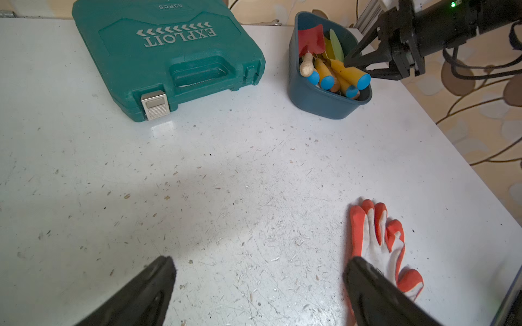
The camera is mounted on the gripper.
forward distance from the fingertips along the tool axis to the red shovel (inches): 15.8
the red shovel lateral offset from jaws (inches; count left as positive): -4.3
